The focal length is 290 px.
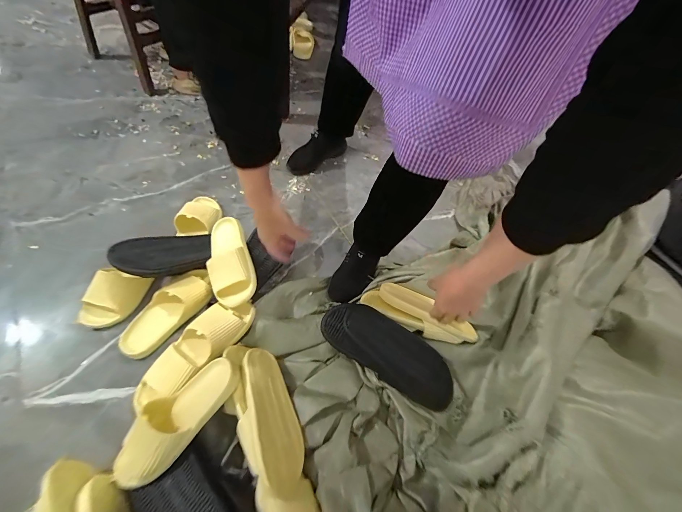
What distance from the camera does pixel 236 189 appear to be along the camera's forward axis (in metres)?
0.951

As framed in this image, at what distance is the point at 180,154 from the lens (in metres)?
1.008

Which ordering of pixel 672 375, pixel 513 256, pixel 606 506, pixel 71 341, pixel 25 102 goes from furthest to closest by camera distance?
pixel 25 102, pixel 71 341, pixel 672 375, pixel 606 506, pixel 513 256

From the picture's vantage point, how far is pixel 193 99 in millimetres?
1212

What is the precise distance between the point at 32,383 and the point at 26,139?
85.8 cm

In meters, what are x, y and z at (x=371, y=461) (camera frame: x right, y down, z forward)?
(0.060, 0.411, 0.581)

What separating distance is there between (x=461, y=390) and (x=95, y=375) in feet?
2.606

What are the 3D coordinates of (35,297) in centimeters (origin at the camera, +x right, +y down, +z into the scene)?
(-72.1, 9.7, 68.7)

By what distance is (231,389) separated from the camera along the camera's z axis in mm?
549

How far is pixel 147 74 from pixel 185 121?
0.262 metres

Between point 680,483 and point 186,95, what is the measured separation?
1.809 meters

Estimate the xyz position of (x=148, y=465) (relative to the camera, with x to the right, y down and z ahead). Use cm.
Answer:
(-32.0, 34.7, 48.3)

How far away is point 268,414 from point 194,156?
34.94 inches

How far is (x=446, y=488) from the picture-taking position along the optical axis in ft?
1.819

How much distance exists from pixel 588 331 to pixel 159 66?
1.834 m

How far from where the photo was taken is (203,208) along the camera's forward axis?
2.828 ft

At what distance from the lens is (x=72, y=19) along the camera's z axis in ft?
4.614

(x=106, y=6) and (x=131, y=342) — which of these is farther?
(x=106, y=6)

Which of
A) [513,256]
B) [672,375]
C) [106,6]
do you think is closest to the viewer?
[513,256]

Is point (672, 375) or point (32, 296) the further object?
point (32, 296)

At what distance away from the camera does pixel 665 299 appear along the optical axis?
611mm

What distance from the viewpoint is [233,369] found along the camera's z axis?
1.804ft

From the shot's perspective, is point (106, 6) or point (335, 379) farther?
point (106, 6)
